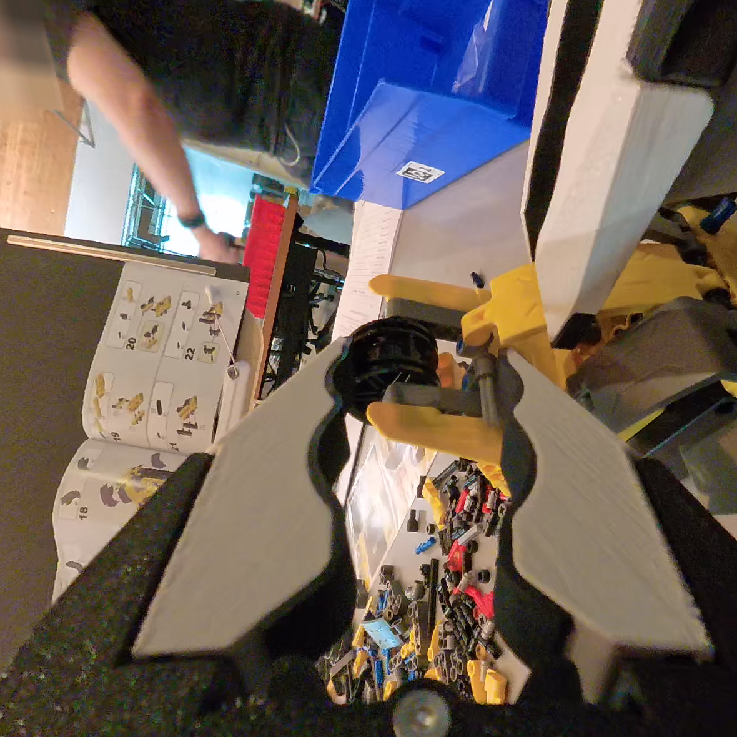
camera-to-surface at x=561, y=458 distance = 0.088 m
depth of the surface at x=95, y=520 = 0.473 m
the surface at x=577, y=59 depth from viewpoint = 0.110 m
